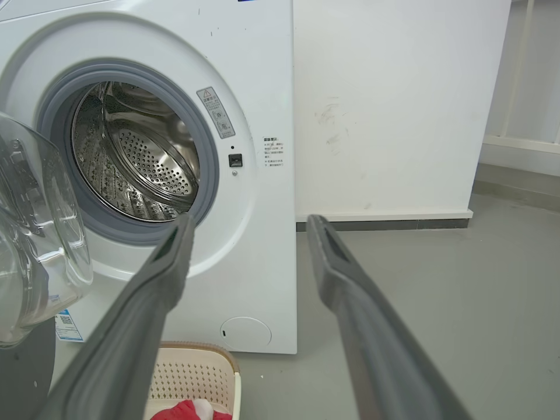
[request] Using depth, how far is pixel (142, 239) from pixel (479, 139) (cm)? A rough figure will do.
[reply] 107cm.
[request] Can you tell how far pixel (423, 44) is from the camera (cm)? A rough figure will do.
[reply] 90cm.
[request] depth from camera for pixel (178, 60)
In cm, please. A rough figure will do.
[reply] 42cm.
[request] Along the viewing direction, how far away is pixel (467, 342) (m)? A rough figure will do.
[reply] 0.72m.
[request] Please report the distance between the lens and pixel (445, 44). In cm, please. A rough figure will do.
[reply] 90cm.
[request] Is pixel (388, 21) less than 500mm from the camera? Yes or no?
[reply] No.
